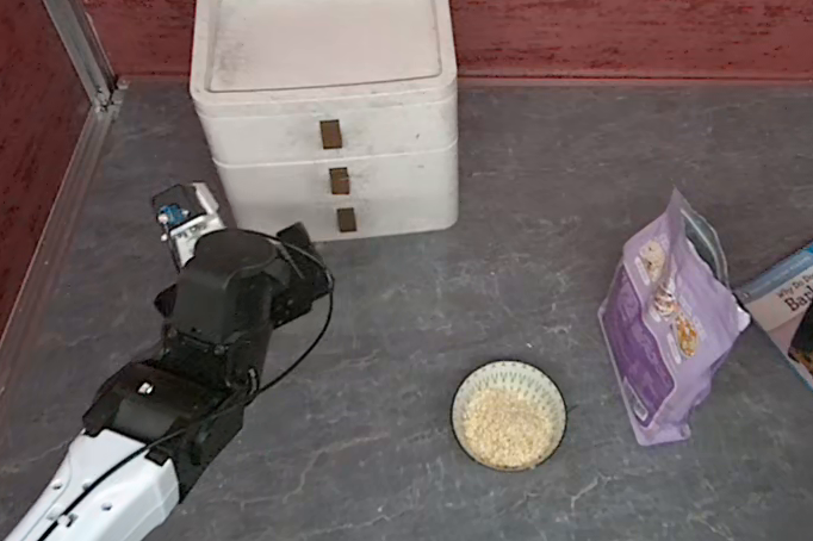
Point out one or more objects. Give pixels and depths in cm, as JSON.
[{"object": "green patterned breakfast bowl", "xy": [509, 414], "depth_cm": 86.7}]
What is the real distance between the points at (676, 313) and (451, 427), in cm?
24.7
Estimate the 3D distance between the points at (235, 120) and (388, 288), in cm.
27.6
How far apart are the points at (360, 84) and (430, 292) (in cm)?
27.6
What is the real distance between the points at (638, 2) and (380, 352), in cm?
57.0
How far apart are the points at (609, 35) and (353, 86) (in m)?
0.456
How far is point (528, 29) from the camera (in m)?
1.194
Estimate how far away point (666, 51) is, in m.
1.231
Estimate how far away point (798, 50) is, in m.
1.222
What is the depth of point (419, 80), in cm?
88.7
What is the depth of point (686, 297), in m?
0.806
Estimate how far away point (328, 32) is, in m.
0.951
